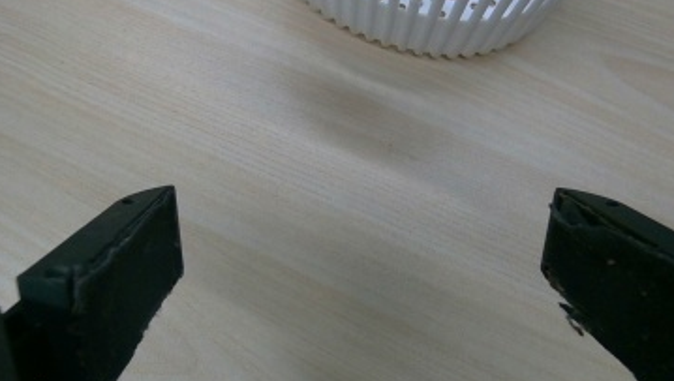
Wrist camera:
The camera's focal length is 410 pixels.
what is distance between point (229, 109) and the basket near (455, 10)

0.101m

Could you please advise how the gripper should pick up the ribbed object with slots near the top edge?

Move the view so that the whole object can be seen, then grip its rim gently to avoid bending it.

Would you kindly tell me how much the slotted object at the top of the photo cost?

I'm afraid I can't tell its price from a photo.

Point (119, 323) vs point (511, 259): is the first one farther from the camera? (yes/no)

No

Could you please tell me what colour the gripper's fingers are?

Black

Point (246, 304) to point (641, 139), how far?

0.182m

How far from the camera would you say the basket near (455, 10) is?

0.153m

